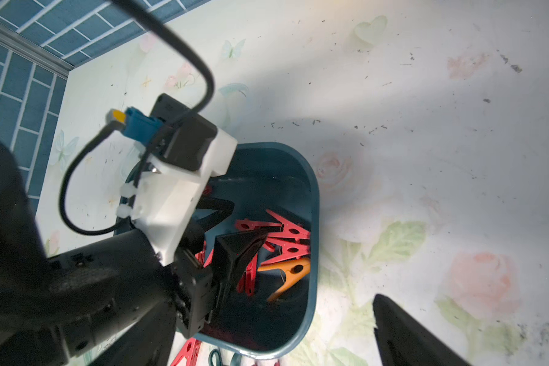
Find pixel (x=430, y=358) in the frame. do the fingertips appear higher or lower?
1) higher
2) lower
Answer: 1) higher
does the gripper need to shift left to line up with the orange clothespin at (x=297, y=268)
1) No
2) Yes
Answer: 1) No
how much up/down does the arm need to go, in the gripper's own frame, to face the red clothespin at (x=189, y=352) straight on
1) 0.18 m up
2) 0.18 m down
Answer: 2) 0.18 m down
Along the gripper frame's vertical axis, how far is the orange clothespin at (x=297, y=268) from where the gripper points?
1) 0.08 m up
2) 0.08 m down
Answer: 2) 0.08 m down
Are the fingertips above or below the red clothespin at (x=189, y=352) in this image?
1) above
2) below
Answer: 1) above
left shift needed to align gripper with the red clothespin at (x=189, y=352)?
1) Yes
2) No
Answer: 1) Yes
